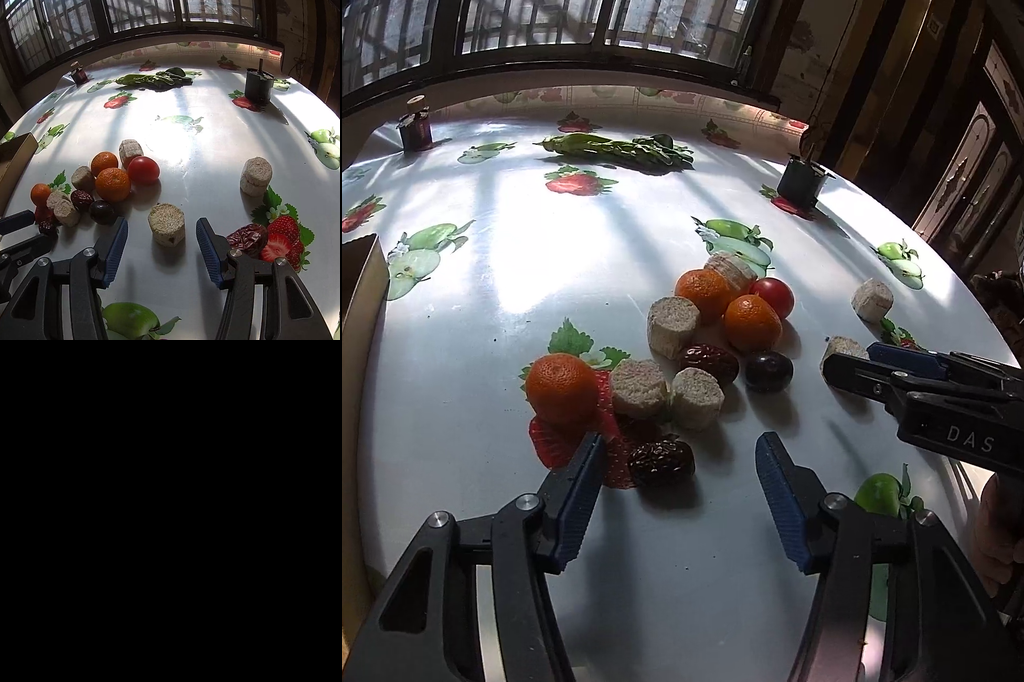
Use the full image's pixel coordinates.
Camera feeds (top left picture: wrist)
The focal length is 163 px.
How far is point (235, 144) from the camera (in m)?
0.193
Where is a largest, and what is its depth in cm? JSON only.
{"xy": [113, 184], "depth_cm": 14.8}
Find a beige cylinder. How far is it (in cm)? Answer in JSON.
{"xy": [166, 227], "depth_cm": 11.9}
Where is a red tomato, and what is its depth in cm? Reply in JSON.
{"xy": [143, 169], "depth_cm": 15.8}
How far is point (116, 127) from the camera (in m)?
0.250
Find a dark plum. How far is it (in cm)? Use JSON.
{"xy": [101, 212], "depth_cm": 13.8}
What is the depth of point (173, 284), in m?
0.111
